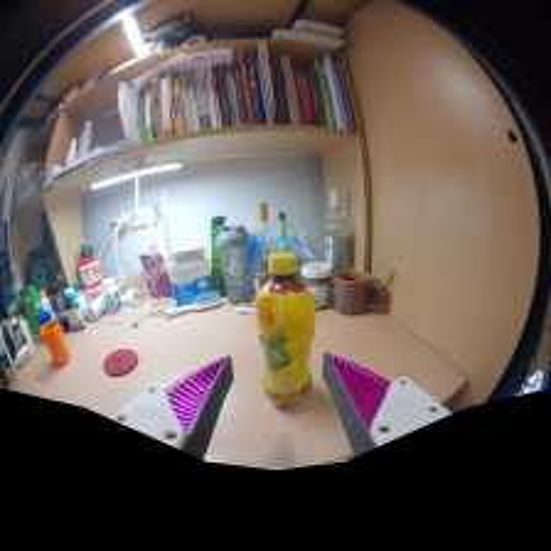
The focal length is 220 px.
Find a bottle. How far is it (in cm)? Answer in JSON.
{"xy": [284, 308], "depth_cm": 21.3}
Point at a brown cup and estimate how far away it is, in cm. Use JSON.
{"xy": [357, 293], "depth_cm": 50.0}
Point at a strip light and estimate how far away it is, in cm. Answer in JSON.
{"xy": [170, 166], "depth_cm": 48.3}
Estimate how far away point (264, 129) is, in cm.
42.1
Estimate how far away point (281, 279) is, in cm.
22.2
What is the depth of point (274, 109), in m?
0.411
